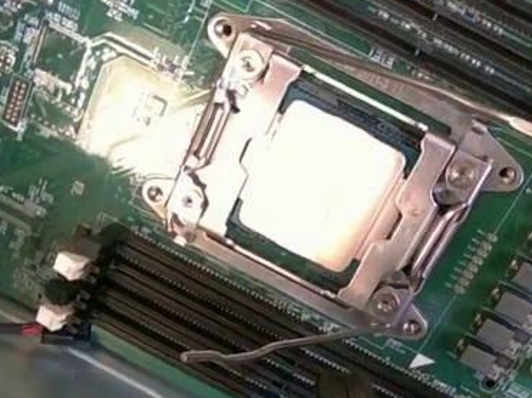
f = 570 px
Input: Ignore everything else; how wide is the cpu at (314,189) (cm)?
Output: I'd put it at 3.9 cm.
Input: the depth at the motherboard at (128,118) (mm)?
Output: 179 mm.
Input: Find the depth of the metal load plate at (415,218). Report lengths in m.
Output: Maybe 0.166 m.
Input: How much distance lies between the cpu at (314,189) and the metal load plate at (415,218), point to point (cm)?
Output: About 3.1 cm, straight-line.
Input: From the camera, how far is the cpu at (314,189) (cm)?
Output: The cpu at (314,189) sits about 16.8 cm away.
